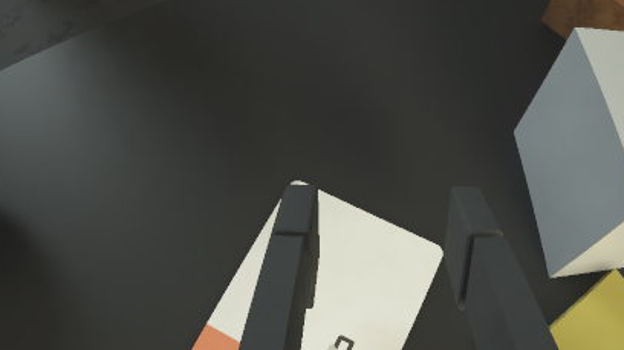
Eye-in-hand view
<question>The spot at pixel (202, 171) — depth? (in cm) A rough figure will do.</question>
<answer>17 centimetres.</answer>
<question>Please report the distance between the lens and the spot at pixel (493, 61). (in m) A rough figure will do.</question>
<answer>0.19 metres.</answer>
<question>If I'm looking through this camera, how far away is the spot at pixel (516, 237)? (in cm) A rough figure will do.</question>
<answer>16 centimetres.</answer>
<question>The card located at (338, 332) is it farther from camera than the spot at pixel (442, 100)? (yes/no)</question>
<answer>No.</answer>
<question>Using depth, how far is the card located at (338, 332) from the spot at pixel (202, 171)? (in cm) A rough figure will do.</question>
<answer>7 centimetres.</answer>
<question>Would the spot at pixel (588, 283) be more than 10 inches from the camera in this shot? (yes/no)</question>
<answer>No.</answer>
